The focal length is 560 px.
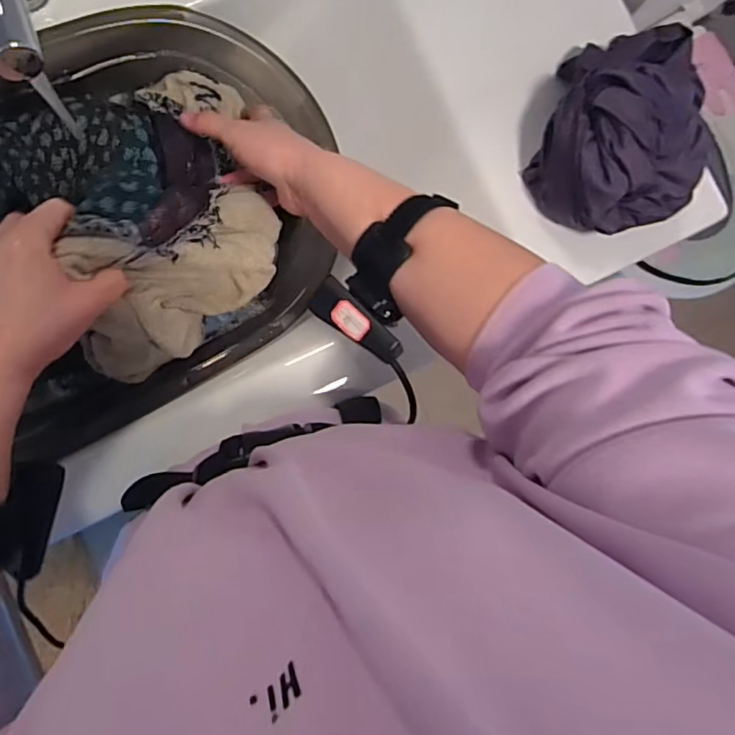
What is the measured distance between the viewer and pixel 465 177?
0.507 meters

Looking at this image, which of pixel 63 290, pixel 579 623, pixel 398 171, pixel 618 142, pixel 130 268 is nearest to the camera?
pixel 579 623

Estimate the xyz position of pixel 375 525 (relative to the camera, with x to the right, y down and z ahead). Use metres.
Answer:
(0.000, 0.062, 0.243)

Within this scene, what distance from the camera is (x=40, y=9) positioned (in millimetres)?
397

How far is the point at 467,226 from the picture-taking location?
0.348 m

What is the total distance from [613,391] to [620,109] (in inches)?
11.32

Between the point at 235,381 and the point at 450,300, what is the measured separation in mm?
215

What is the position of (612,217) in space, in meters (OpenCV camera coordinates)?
(0.197, -0.129, 0.488)

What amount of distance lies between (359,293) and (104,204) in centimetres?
18.4

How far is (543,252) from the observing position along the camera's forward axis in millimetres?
521

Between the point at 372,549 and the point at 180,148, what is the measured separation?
1.259ft

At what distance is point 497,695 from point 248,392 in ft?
1.036

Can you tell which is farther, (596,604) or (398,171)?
(398,171)

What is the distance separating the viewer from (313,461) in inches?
11.43

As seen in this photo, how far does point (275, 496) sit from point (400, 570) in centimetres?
6.8

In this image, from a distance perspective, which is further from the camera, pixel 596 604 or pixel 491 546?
pixel 491 546

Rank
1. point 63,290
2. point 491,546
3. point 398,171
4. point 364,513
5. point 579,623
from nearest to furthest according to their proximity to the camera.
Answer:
point 579,623
point 491,546
point 364,513
point 63,290
point 398,171

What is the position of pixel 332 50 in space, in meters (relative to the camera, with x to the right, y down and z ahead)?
(-0.033, -0.304, 0.494)

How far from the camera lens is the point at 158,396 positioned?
0.466 meters

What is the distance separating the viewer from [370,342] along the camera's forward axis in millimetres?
381

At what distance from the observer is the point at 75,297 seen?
0.333 meters

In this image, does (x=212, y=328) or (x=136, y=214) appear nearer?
(x=136, y=214)

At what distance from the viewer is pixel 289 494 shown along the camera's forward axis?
0.264 metres
